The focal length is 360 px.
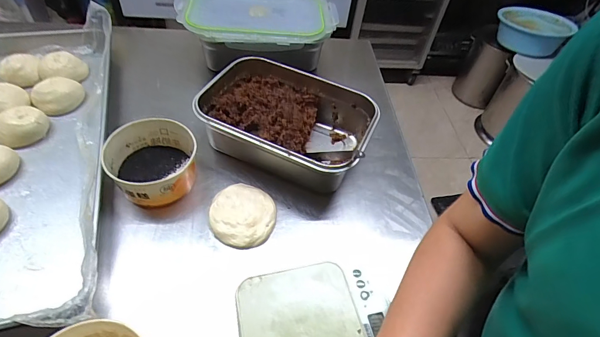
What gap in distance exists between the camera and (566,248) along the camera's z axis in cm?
21.1

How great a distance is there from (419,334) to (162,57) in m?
0.925

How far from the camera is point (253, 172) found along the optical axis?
619 millimetres

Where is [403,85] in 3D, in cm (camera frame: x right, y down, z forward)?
(70.7, -56.7, 244.1)

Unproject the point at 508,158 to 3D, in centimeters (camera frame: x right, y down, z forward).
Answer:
(17.2, -0.8, 29.4)

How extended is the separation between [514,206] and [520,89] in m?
1.856

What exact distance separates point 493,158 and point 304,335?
0.923 feet

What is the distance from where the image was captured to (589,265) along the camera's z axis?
0.638 ft

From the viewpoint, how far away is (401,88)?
2.423 meters

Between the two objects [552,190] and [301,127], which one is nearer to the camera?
[552,190]

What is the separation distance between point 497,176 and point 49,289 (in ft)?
1.717

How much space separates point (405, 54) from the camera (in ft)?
7.182

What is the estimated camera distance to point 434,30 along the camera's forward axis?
1942 mm

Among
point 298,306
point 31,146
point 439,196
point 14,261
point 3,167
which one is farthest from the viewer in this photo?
point 439,196

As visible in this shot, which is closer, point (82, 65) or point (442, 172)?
point (82, 65)

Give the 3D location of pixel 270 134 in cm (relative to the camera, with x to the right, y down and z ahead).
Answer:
(-5.0, -5.7, 59.8)

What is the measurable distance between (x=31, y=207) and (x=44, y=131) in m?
0.157

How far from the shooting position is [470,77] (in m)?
2.124

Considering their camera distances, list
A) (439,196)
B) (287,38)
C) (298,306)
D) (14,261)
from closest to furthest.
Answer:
1. (298,306)
2. (14,261)
3. (287,38)
4. (439,196)

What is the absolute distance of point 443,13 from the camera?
70.15 inches

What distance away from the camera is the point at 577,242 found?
0.670ft

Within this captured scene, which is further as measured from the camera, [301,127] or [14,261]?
[301,127]

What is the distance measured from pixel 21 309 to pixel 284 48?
0.609 m
